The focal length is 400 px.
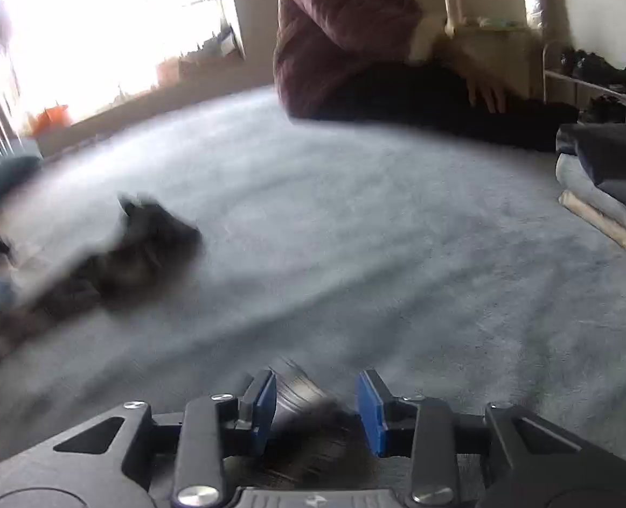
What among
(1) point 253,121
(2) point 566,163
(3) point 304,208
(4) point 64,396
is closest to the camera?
(4) point 64,396

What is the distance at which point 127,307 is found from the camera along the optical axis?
371 mm

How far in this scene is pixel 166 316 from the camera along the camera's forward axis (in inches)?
13.58

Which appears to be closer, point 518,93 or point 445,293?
point 445,293

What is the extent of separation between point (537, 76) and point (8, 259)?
75.61 inches

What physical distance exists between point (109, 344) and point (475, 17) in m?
1.992

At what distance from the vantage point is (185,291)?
1.218 ft

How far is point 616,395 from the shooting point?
0.184 m

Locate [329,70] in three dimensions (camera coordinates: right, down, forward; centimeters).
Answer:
(3.7, -41.0, 83.2)

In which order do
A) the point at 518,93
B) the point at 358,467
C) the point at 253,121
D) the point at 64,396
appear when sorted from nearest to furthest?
the point at 358,467
the point at 64,396
the point at 518,93
the point at 253,121

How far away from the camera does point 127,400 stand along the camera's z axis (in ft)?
0.857

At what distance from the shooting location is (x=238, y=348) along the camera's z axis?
291 millimetres

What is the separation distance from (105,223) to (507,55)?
5.561 feet

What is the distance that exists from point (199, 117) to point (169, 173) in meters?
0.576

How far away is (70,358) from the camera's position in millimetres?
316

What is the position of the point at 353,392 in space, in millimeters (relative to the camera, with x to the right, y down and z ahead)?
(25, 85, 237)

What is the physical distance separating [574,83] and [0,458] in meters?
1.812

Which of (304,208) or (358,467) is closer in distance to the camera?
(358,467)

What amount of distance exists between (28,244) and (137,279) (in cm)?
38.9

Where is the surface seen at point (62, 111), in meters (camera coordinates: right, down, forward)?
(-1.457, -0.867, 1.925)

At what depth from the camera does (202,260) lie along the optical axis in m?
0.418

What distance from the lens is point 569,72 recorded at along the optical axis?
114.2 centimetres
